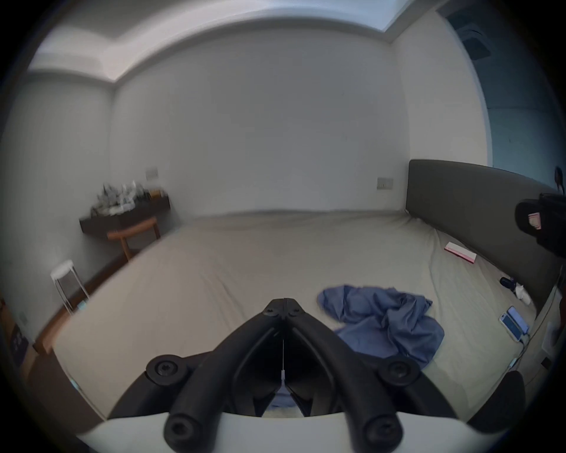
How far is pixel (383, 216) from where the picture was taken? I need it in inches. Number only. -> 47.8
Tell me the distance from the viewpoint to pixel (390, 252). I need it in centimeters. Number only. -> 70.2
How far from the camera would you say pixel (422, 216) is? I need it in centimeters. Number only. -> 107.8
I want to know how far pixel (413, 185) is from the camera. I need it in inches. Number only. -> 45.7
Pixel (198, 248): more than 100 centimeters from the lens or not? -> no
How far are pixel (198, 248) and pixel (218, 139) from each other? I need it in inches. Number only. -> 36.1
